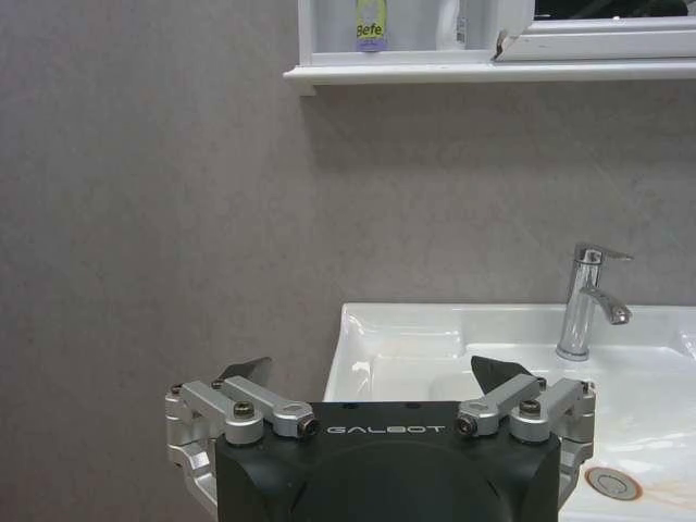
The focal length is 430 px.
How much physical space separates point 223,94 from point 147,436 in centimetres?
69.9

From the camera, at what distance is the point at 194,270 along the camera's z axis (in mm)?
794

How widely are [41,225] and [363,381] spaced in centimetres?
66.3

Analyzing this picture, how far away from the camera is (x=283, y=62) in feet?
2.316

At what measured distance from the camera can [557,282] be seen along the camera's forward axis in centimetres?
76.1

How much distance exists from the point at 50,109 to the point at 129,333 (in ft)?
1.403

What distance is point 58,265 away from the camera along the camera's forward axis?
0.808 m

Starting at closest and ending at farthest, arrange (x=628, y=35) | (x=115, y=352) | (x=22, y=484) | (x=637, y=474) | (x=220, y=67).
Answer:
(x=628, y=35), (x=637, y=474), (x=220, y=67), (x=115, y=352), (x=22, y=484)

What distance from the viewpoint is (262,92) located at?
718 mm

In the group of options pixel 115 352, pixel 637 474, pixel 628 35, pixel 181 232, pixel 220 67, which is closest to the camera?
pixel 628 35

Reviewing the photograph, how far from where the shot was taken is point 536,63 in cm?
58.3

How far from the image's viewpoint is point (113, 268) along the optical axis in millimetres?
802

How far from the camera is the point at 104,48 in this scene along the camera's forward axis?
0.717 m

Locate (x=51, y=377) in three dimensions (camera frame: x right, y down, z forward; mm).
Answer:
(-608, 227, 863)

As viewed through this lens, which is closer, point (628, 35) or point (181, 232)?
point (628, 35)

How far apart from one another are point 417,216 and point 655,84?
1.418 ft

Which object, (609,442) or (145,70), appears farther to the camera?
(145,70)

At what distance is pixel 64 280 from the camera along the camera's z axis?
0.813 metres

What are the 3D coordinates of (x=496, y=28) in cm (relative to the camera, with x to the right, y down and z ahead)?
(20.3, -32.8, 58.4)

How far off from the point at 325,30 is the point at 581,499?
2.602ft

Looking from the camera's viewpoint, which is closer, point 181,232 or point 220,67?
point 220,67

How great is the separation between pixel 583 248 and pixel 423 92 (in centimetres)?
35.5

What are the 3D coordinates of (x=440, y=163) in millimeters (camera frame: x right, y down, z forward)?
(156, -175, 725)
